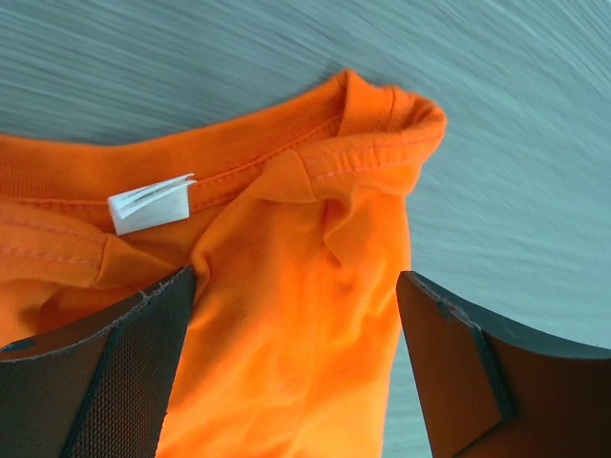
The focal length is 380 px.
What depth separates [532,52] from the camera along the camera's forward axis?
19.7cm

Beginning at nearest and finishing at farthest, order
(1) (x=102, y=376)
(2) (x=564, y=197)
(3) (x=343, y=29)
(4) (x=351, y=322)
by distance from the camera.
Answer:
(1) (x=102, y=376)
(3) (x=343, y=29)
(4) (x=351, y=322)
(2) (x=564, y=197)

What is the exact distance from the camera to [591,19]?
0.209 metres

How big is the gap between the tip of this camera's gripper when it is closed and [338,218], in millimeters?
30

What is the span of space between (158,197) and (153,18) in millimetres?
59

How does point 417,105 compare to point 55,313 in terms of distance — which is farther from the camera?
point 417,105

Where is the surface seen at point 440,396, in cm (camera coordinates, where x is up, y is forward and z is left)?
(-4.7, 10.5, -3.8)

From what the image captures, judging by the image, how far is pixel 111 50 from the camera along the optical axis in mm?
118

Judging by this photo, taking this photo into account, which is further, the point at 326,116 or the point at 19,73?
the point at 326,116

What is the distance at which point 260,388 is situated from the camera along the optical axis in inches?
6.67

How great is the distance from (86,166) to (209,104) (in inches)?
1.84

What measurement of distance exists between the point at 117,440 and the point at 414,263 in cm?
16.2

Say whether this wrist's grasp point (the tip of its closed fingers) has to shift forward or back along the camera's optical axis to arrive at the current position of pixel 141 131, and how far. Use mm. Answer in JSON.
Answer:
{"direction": "back", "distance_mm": 20}

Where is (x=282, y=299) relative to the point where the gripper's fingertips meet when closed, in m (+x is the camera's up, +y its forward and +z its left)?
(-0.011, 0.011, 0.007)

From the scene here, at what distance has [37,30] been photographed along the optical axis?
10.9cm

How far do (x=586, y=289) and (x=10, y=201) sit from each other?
378 mm

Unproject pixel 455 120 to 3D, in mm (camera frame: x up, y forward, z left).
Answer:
(56, 188, -75)

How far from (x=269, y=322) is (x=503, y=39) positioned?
0.587 ft

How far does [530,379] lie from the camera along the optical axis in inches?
2.55

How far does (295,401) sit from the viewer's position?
18.3 cm

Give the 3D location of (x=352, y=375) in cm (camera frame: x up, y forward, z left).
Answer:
(-7.3, 19.0, -2.4)

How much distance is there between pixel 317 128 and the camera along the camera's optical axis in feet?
0.498

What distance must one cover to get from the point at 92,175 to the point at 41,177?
0.047 feet

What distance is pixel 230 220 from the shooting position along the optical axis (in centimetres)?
14.4

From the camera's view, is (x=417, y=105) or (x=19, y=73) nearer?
(x=19, y=73)

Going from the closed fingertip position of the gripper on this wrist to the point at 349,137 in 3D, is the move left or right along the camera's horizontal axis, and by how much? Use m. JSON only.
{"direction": "right", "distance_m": 0.020}

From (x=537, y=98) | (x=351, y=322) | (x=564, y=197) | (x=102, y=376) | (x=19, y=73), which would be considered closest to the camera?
(x=102, y=376)
